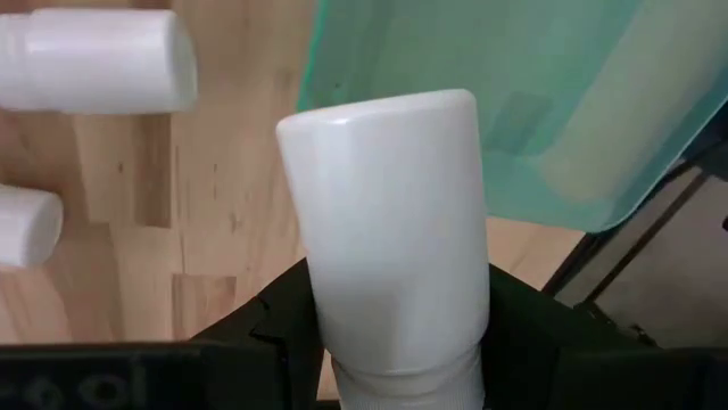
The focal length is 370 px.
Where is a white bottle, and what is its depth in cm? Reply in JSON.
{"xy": [382, 154], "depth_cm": 6.4}
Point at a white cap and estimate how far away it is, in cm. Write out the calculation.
Position in the image: (31, 206)
Edges: (31, 189), (31, 265)
Apparent size = 265 − 189 = 76 px
Actual size ≈ 3.9 cm
Depth = focal length × actual size / apparent size = 370 × 3.9 / 76 = 19.0 cm
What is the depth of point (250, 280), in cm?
27.1
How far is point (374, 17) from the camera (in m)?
0.180
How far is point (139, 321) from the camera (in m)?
0.274
